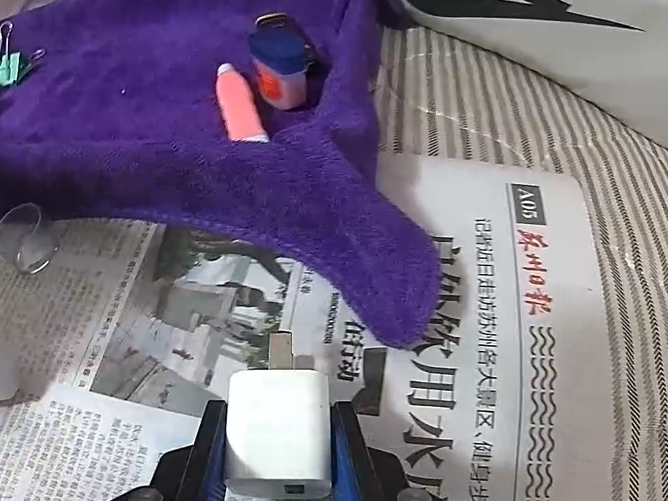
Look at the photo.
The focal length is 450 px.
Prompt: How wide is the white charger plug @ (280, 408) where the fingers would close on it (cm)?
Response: 2.5cm

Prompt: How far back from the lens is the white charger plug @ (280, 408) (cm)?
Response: 10.5cm

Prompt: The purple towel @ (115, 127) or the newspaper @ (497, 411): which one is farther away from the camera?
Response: the purple towel

